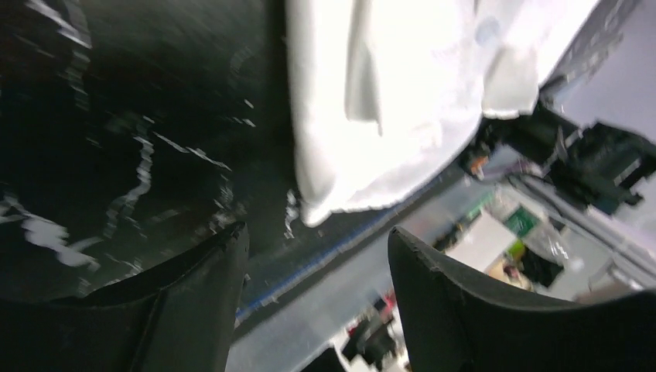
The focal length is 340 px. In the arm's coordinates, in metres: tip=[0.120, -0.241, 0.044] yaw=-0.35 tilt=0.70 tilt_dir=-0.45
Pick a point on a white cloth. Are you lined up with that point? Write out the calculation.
White cloth: at (401, 65)
Spot straight below the gripper: (273, 183)
Gap right in the image ≈ 0.052 m
Gap up in the image ≈ 0.055 m
Image right, in the arm's axes = (cos(yaw), sin(yaw)) = (cos(-0.35), sin(-0.35)) = (0.939, -0.343)
Image up, in the arm's axes = (-sin(yaw), cos(yaw)) = (0.343, 0.939)
Move = gap right × image right + gap up × image up = 0.052 × (0.939, -0.343) + 0.055 × (0.343, 0.939) = (0.068, 0.034) m
Goal = tip + move = (0.120, -0.241) + (0.068, 0.034) = (0.188, -0.207) m
Length of the move = √(0.068² + 0.034²) = 0.076 m
Lined up (within 0.02 m)? 0.076 ≥ 0.02, so no
